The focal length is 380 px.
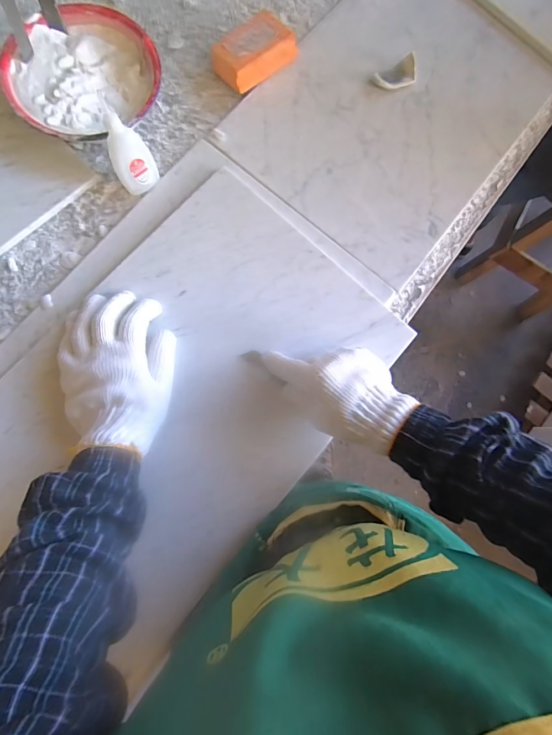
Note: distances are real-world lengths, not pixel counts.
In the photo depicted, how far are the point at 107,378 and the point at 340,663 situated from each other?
29.6 centimetres

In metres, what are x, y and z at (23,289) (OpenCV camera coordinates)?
(-0.282, -0.086, 0.437)

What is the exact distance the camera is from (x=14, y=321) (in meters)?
0.43

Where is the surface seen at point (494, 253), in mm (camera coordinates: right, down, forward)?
(662, -342, 1134)

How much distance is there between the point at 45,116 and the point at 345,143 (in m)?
0.34

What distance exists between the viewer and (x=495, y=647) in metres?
0.17

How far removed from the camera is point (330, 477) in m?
1.11

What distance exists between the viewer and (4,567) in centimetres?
26.3

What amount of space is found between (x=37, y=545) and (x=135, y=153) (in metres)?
0.39

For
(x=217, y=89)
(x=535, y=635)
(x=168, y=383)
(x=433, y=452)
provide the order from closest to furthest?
(x=535, y=635)
(x=433, y=452)
(x=168, y=383)
(x=217, y=89)

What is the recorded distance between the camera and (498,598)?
0.20 m

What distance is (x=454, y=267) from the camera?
4.413 ft

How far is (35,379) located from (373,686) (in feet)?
1.32

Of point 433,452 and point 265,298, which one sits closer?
point 433,452

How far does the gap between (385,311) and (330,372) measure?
136 millimetres

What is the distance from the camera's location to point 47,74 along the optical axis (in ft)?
1.41

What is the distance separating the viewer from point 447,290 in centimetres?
139.3

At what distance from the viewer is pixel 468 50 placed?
20.07 inches

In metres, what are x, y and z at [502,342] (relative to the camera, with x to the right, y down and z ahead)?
(0.787, -0.084, 1.297)

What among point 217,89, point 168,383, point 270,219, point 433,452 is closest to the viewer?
point 433,452

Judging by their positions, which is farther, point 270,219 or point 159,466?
point 270,219

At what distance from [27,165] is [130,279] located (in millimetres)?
180

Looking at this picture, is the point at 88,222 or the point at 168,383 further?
the point at 88,222
